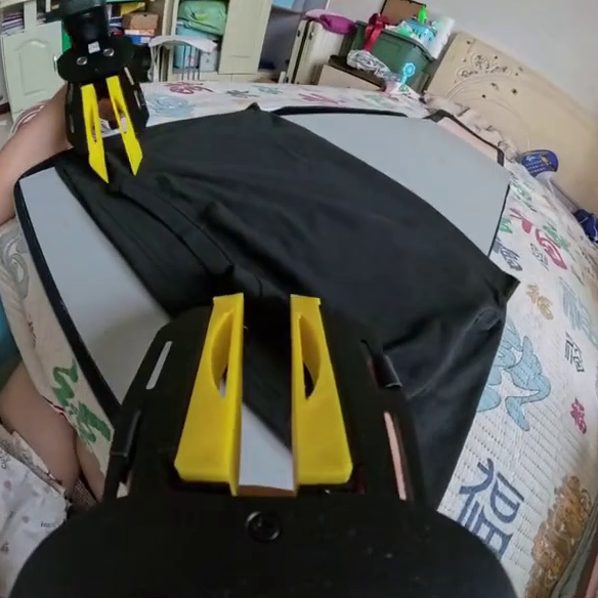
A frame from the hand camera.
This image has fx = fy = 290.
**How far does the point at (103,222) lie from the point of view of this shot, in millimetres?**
264

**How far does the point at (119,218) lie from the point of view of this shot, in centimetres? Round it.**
27

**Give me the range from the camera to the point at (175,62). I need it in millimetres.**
2096

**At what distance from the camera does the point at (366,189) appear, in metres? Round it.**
0.45

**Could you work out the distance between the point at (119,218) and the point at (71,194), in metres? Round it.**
0.10

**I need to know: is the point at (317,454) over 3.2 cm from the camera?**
yep

